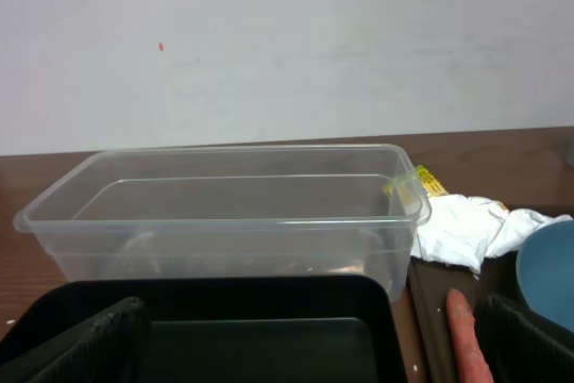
**Of the left or right border of the picture, which does the white tissue located at column 472, row 232 sit nearer to?**
right

**Reading the image line by line, starting at the top like a page of text, which of the orange carrot located at column 472, row 366 or the white tissue located at column 472, row 232 comes later?**
the orange carrot

**The white tissue located at column 472, row 232 would end up on which side, left or right, if the picture were turned through 360°?**
right

**Subtracting the camera distance of the white tissue located at column 472, row 232 from that of the orange carrot located at column 472, row 366, is the result positive or negative?**
negative

**Should a planner that only sees the left half of the picture be able to grasp the orange carrot located at column 472, row 366?**
no

